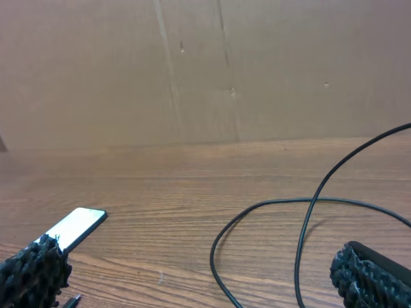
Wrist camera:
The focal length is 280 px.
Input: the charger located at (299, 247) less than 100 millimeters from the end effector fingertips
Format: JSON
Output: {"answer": false}
